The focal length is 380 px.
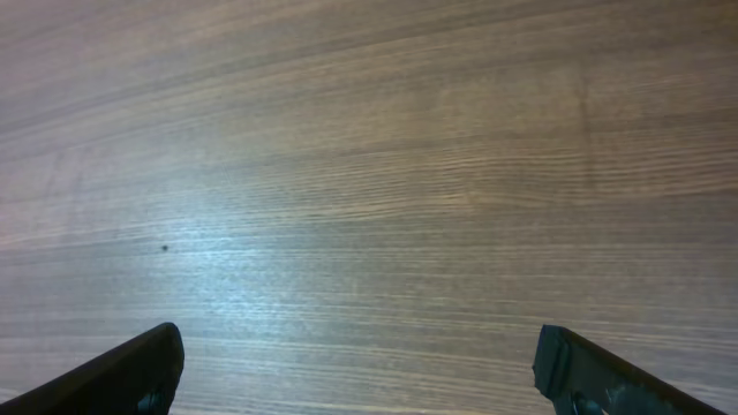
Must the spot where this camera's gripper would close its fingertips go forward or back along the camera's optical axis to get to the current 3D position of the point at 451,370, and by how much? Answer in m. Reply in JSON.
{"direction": "forward", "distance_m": 0.124}

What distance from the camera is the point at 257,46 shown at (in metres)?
0.352

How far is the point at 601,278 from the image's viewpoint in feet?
0.696

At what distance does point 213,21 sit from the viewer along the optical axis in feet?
1.252

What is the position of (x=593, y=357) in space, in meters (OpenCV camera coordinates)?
(0.047, 0.031, 0.076)

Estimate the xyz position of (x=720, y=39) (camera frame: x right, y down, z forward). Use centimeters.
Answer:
(22.4, -10.5, 23.5)

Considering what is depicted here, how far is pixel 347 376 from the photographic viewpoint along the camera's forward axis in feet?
0.770

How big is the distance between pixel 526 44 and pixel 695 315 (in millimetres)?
200

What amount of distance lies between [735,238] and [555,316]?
0.337ft

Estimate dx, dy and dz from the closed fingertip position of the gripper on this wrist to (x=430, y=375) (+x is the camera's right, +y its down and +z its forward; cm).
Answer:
(3.9, 6.5, 12.7)

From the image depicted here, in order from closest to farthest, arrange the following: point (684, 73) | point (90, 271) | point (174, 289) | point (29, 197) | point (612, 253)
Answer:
point (612, 253) → point (684, 73) → point (174, 289) → point (90, 271) → point (29, 197)

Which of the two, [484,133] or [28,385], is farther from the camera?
[28,385]

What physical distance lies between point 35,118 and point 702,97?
0.611 meters

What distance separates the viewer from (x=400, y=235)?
254 mm

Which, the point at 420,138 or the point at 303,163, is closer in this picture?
the point at 420,138

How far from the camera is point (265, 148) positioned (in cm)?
31.0

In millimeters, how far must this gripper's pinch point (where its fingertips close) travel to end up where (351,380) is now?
157

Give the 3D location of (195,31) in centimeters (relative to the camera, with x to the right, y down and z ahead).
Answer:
(-17.6, -18.1, 38.5)

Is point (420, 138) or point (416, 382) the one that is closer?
point (416, 382)

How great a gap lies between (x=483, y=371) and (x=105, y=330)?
29.1 centimetres

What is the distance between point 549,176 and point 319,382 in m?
0.197

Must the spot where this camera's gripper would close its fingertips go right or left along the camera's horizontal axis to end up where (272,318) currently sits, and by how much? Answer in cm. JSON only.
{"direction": "left", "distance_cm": 6.4}

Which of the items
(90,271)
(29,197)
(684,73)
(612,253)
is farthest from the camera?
(29,197)

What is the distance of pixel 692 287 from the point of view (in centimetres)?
19.9

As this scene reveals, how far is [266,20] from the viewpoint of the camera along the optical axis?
0.359 metres

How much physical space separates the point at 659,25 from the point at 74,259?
19.52 inches

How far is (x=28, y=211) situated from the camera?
1.219ft
